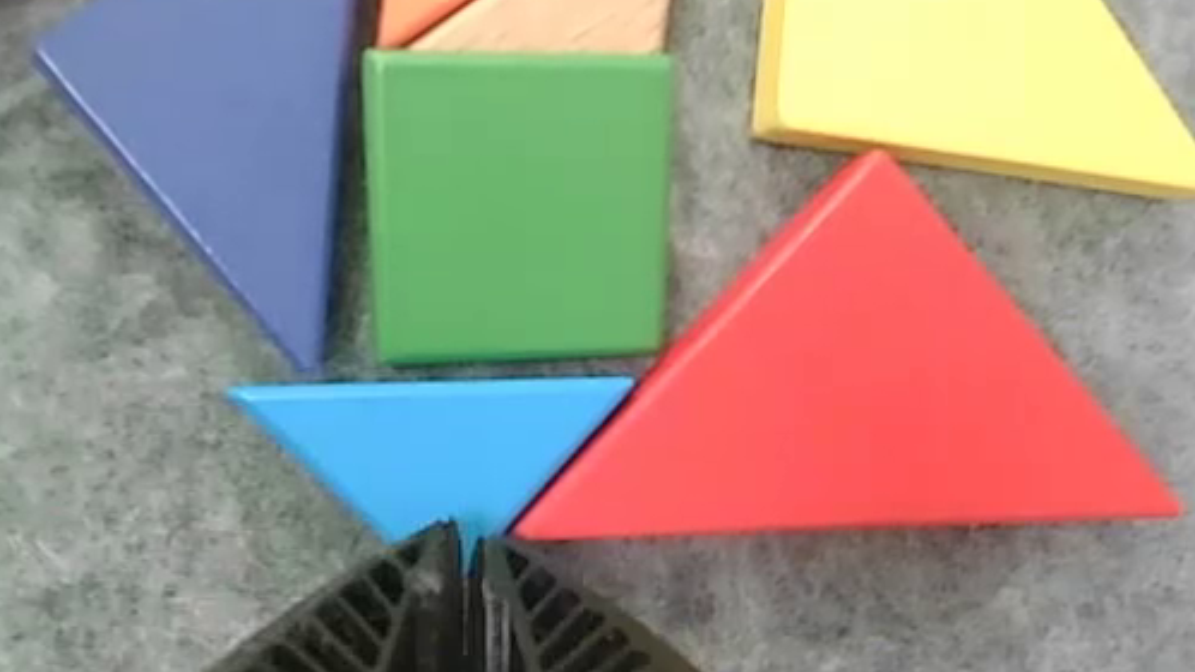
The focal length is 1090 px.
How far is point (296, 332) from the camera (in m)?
0.125
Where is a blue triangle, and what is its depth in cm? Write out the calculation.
Pixel: (207, 68)
Opposite edges: (44, 69), (343, 98)
Size in the image = √((343 - 44)² + (98 - 69)²) = 300 px
Real size ≈ 3.3 cm
Distance from the camera = focal length × real size / size in the image = 1090 × 3.3 / 300 = 12.0 cm
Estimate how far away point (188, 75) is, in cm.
12.4
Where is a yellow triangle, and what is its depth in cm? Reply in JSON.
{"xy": [939, 27], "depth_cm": 14.6}
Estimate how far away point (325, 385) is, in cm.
12.7
